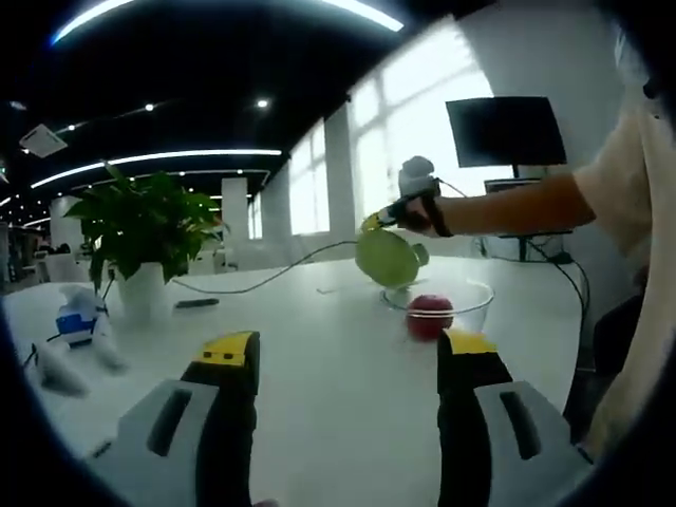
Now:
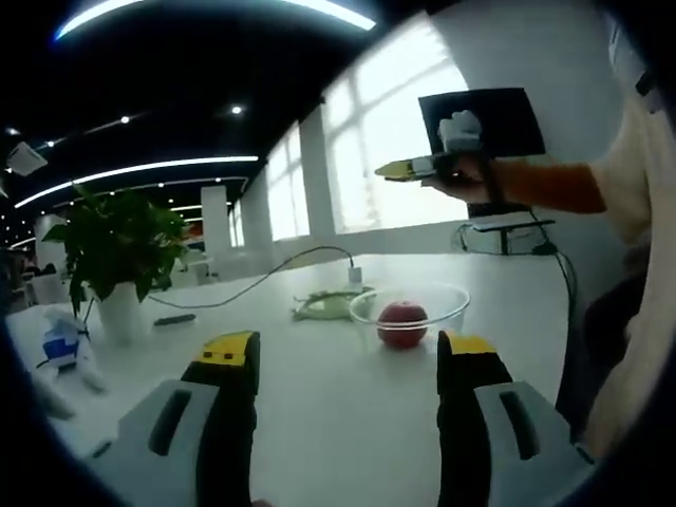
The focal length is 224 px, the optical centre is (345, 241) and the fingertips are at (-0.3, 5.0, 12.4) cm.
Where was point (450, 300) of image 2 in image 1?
[476, 295]
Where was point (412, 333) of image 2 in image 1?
[439, 323]
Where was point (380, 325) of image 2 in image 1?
[410, 312]
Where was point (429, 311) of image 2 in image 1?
[455, 303]
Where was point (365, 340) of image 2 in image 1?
[388, 332]
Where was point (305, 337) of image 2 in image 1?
[323, 328]
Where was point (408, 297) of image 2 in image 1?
[435, 291]
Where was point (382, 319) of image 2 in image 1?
[410, 310]
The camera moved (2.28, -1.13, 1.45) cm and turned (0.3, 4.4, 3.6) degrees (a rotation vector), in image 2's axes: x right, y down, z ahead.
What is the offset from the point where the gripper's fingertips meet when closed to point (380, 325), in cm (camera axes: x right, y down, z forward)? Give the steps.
Match in image 1: (410, 312)
Lens distortion: too large to triangulate
Depth by eye ≈ 22.3 cm
Right of the camera ≈ 3.7 cm
Down from the camera ≈ 8.9 cm
Offset = (right, down, depth) − fingertips = (3.7, 8.9, 22.3) − (-0.3, 5.0, 12.4) = (4.0, 3.9, 9.9) cm
Between the fingers? no
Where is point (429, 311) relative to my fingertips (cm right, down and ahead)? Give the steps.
Match in image 1: (455, 303)
Lens distortion: too large to triangulate
Depth by eye ≈ 30.8 cm
Right of the camera ≈ 12.6 cm
Down from the camera ≈ 10.4 cm
Offset = (right, down, depth) − fingertips = (12.6, 10.4, 30.8) − (-0.3, 5.0, 12.4) = (12.9, 5.4, 18.4) cm
Between the fingers? no
